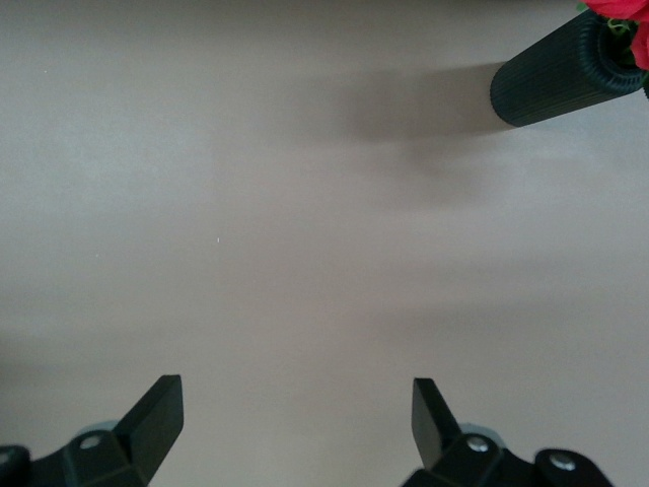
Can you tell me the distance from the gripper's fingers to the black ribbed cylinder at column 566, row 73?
That's about 438mm.
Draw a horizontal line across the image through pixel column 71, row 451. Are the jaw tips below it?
No.
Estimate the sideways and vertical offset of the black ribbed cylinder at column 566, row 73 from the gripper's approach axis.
Move the gripper 268mm to the right and 212mm up.
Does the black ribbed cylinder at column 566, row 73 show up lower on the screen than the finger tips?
No.
